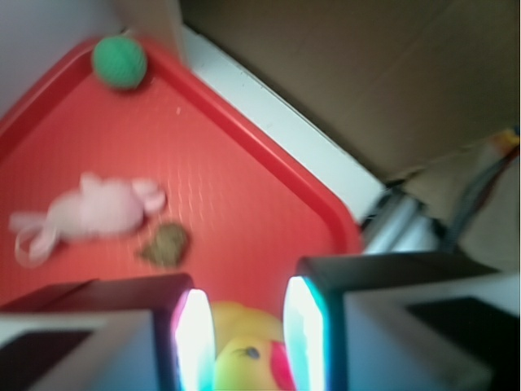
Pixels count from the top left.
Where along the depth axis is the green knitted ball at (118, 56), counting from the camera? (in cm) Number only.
19.0
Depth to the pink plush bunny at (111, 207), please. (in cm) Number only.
17.7
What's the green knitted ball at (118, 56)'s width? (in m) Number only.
0.039
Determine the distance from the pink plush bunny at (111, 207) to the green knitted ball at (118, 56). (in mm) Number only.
111
